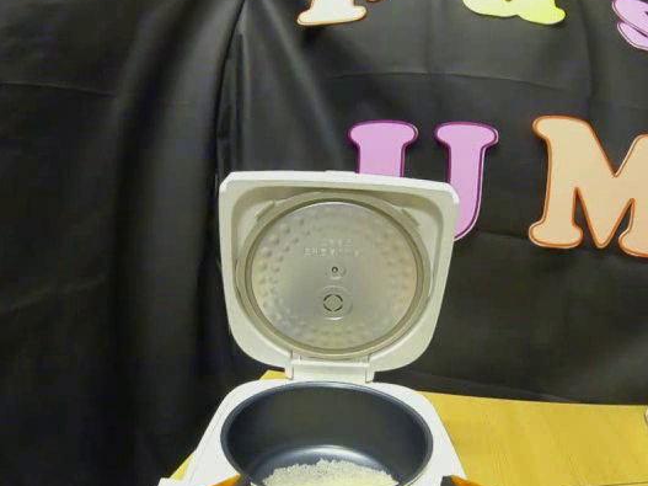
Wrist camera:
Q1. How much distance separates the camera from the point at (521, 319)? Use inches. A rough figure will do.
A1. About 27 in

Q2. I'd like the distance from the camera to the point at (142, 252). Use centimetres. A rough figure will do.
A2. About 67 cm

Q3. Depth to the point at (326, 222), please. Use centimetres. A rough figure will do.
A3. About 37 cm

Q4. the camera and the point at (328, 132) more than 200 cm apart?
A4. No

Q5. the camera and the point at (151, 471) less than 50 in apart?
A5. Yes

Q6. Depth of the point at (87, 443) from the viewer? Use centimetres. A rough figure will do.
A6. About 53 cm

